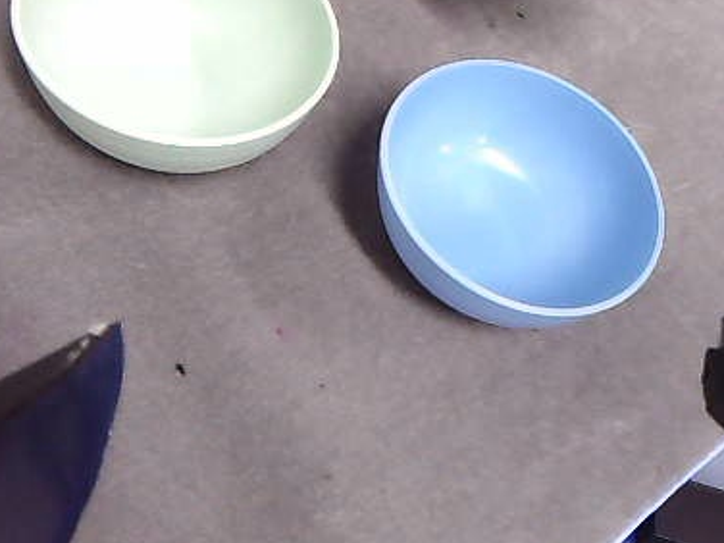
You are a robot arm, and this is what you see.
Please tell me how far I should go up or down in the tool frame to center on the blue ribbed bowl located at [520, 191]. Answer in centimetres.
9.4 cm down
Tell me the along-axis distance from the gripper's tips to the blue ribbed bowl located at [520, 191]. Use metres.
Around 0.304 m
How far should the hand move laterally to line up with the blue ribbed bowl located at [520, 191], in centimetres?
5.2 cm to the right
